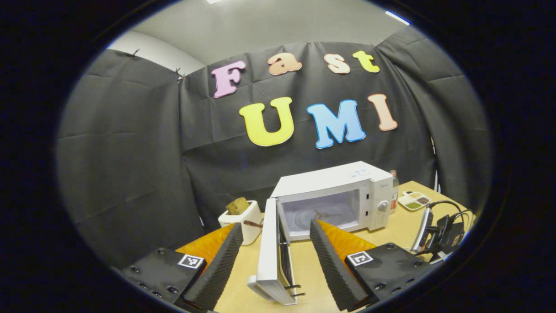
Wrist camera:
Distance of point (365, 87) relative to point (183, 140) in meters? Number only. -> 1.461
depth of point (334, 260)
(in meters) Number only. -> 0.066
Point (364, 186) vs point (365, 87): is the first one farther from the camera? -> No
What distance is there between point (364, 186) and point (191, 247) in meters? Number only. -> 0.530
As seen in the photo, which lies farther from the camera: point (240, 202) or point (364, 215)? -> point (240, 202)
